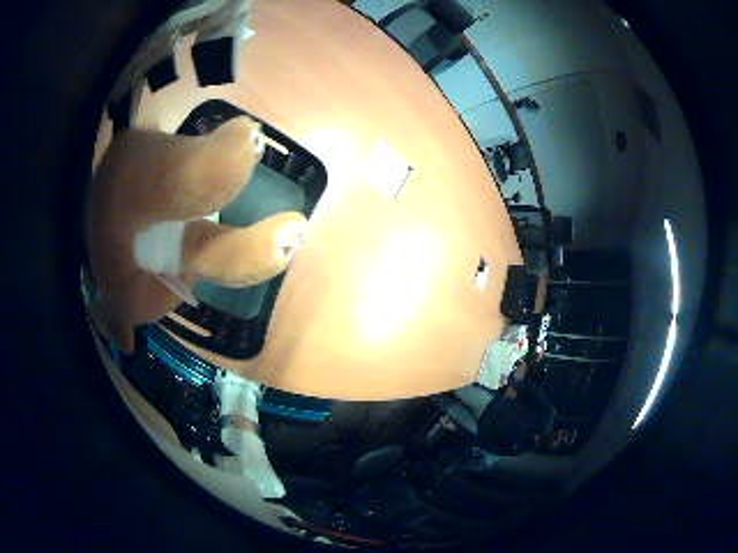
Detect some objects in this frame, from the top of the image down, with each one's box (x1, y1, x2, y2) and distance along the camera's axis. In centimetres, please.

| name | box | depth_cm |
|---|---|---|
| black office chair | [491, 141, 533, 182] | 213.7 |
| black office chair | [500, 265, 540, 325] | 106.6 |

